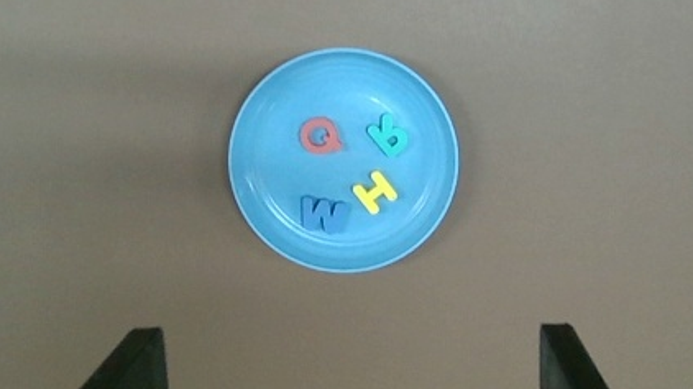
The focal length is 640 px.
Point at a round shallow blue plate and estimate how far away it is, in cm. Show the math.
Position in the image: (344, 148)
Edge pixels: (229, 160), (457, 160)
Span in pixels = 457 - 229 = 228 px
Actual span ~ 19.6 cm
Distance = focal length * actual span / span in pixels = 640 * 19.6 / 228 = 55.0 cm
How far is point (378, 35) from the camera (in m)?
0.56
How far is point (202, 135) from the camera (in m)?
0.56
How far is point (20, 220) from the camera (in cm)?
57.1
